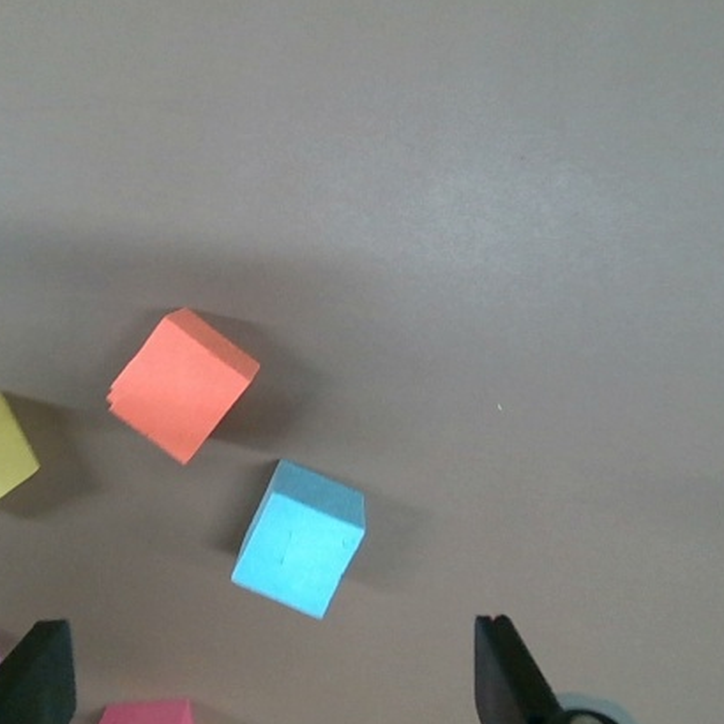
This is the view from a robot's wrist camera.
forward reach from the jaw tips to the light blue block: 22.2 cm
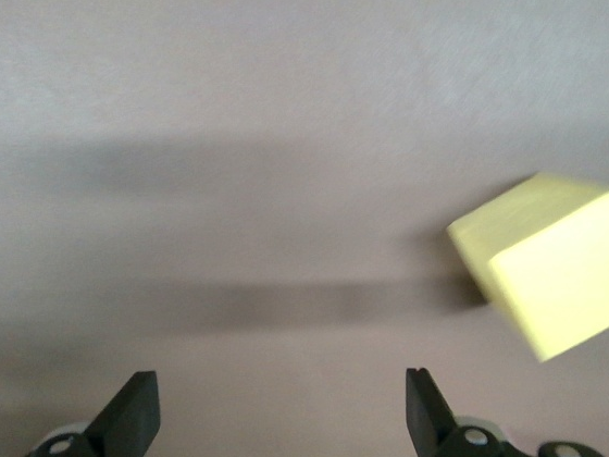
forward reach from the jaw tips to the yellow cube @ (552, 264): 2.4 cm
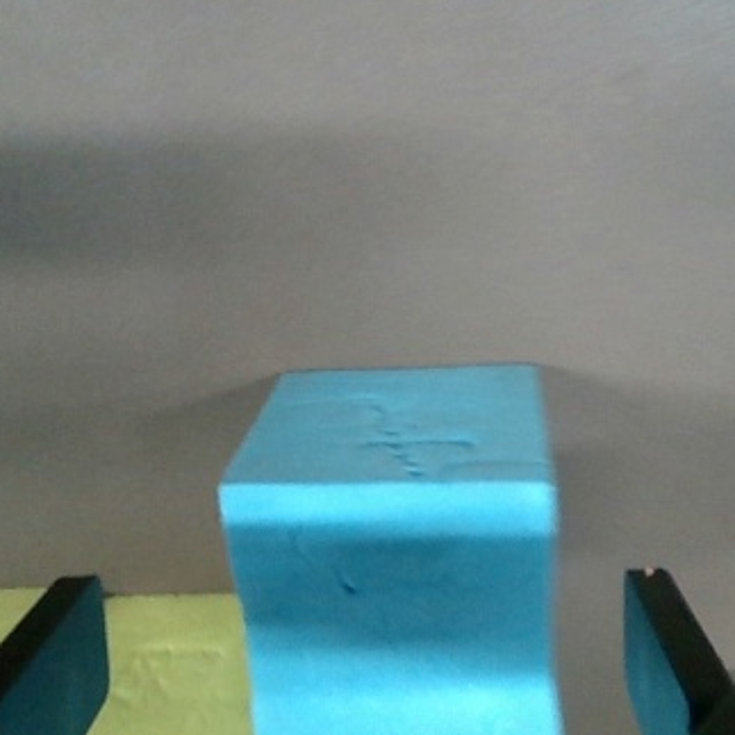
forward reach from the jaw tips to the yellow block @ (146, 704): 2.9 cm
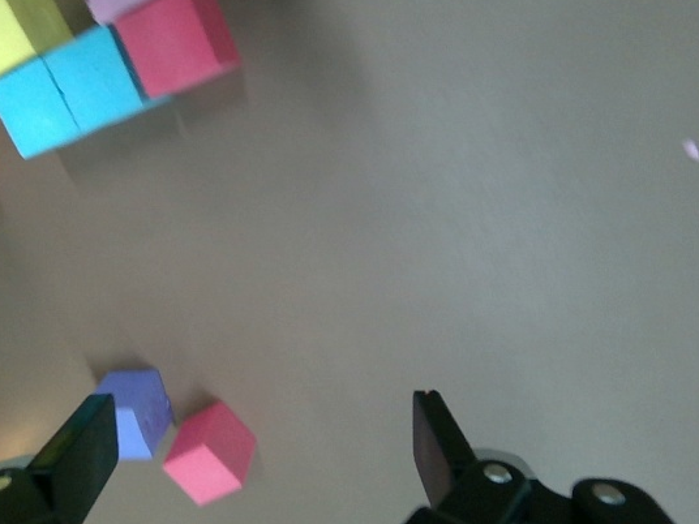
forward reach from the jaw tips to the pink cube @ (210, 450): 29.0 cm
